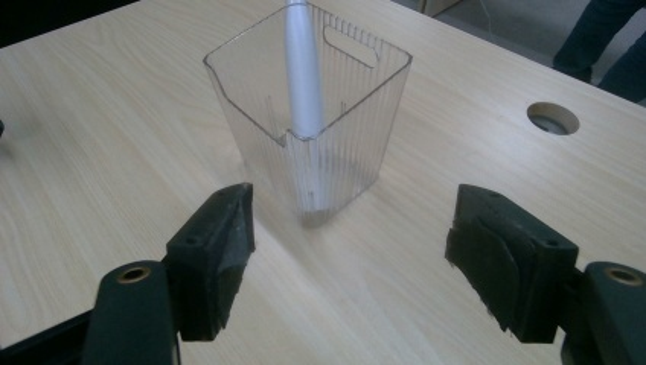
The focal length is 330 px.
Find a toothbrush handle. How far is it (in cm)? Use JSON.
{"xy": [302, 67], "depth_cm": 23.0}
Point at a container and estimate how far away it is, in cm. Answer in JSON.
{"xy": [351, 152], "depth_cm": 22.1}
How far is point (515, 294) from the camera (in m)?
0.073
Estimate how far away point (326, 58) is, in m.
0.256
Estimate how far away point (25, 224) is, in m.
0.267
